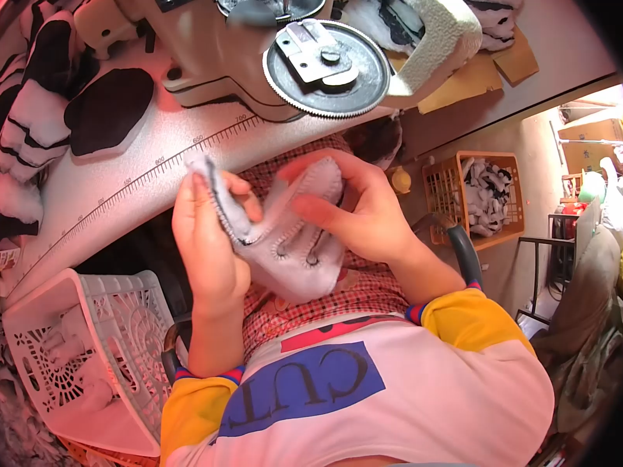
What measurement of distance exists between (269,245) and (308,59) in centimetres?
14.5

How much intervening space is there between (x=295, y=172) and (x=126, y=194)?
0.200 m

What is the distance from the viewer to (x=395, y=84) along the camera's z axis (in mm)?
101

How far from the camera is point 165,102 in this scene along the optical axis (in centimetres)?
20.5

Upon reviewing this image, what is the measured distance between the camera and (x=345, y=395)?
0.597 feet

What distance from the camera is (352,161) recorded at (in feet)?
0.579

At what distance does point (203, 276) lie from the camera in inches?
6.68

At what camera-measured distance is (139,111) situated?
0.615 feet

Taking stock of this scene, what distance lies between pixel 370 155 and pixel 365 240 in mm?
787

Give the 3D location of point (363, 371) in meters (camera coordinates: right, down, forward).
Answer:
(0.050, 0.125, 0.188)

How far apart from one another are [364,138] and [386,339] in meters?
0.762

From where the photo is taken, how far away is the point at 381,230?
0.181 meters

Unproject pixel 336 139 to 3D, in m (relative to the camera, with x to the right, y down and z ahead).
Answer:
(0.047, -0.166, 0.403)

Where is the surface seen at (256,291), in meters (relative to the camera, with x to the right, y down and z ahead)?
(-0.092, 0.099, 0.393)

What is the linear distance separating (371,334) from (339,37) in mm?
266

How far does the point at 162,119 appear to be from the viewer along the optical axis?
8.22 inches

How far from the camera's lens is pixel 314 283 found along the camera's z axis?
21.7 cm

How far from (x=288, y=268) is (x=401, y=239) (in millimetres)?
100
